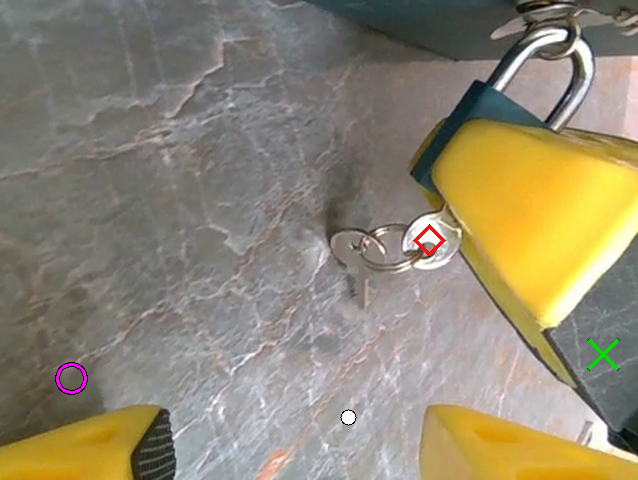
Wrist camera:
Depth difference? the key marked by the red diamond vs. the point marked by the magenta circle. About 4.3 centimetres.
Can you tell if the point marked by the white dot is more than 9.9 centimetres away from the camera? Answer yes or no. Yes.
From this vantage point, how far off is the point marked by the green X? About 11.8 centimetres.
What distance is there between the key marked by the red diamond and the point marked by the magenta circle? About 7.9 centimetres.
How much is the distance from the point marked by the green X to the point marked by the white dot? About 7.4 centimetres.
